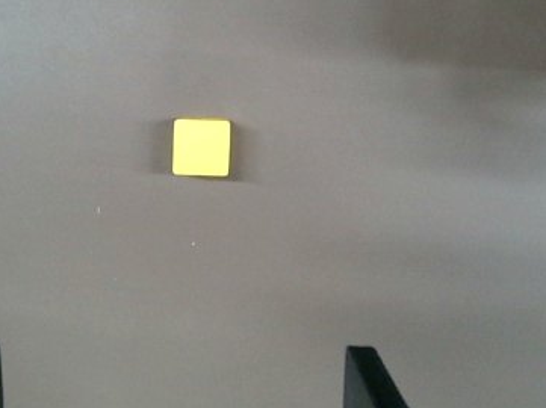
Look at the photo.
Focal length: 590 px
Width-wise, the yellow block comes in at 0.049 m.
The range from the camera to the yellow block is 0.518 m.
